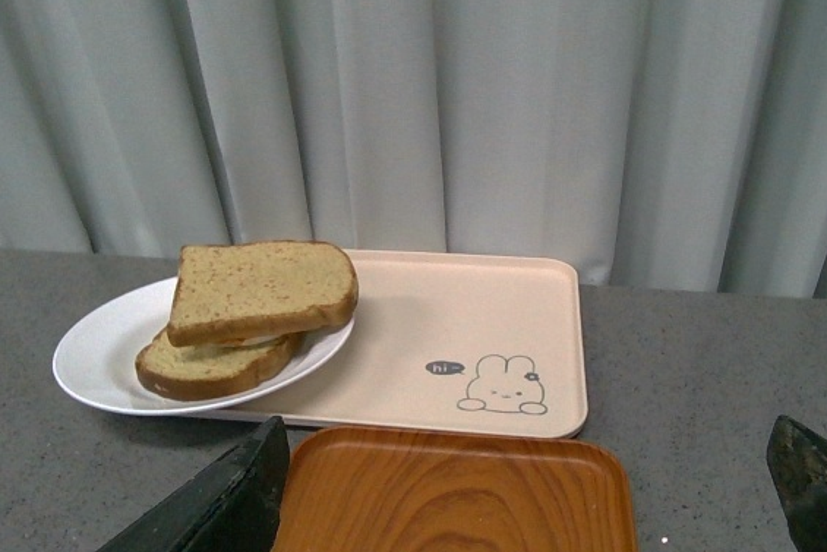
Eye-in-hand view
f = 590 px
I'm about to grab the top slice. How wide is it? Give it in millimeters.
137 millimeters
The plate at (92, 362) is how far from the camera? Give it in millimeters.
453 millimeters
The orange tray at (417, 535) and the beige tray at (466, 343): which of them is farther from the lens?
the beige tray
